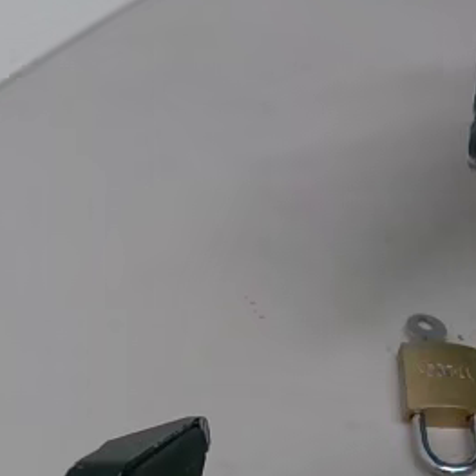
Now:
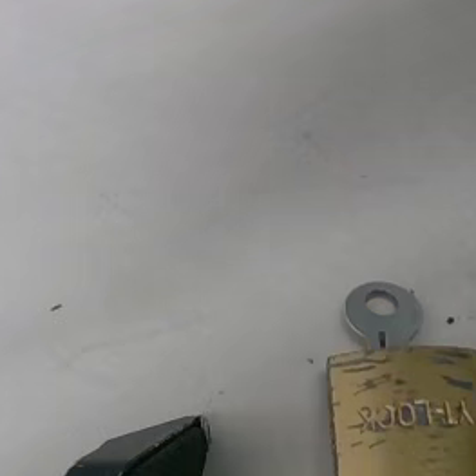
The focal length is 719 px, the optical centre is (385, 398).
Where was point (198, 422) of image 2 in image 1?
on the gripper
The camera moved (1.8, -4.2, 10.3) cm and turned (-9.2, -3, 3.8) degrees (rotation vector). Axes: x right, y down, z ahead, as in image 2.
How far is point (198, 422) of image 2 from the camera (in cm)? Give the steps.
In image 1: it moves with the camera, so can't triangulate
Depth ≈ 10.0 cm
